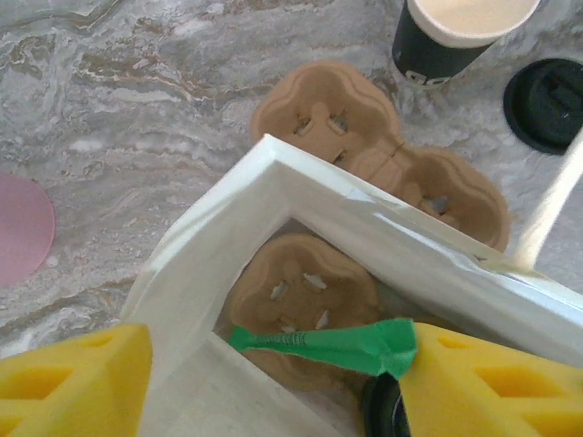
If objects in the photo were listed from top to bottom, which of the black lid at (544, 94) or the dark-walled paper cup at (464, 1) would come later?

the black lid

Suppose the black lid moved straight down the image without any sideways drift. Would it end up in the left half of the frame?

no

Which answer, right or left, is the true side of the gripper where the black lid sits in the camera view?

right

